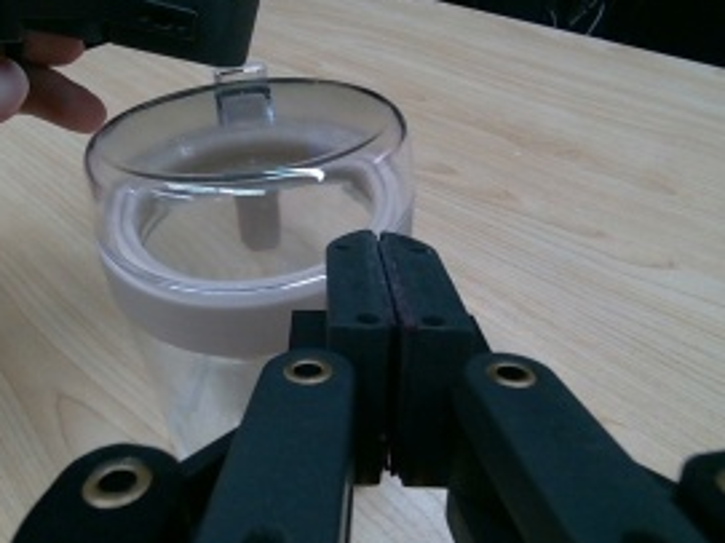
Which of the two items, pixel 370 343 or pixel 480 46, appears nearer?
pixel 370 343

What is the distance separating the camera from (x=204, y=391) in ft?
0.43

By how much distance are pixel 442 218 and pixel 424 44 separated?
0.762 ft

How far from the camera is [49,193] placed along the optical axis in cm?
31.1

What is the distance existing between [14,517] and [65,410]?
0.04 meters

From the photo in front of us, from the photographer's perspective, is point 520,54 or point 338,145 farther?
point 520,54

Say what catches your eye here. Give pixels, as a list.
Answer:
- jar (250, 228)

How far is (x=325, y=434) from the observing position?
0.06 metres

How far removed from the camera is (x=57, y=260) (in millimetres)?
268

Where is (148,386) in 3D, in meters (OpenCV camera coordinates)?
(-0.080, 0.043, 0.214)

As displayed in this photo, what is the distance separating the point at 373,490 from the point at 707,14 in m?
1.60

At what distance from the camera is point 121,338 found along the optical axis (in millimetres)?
232

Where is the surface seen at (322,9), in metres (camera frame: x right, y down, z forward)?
(-0.038, -0.243, 0.533)

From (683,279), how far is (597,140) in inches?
4.69

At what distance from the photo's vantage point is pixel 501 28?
0.49 metres

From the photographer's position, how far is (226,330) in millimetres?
122

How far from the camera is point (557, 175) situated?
319mm

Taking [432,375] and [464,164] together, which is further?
[464,164]
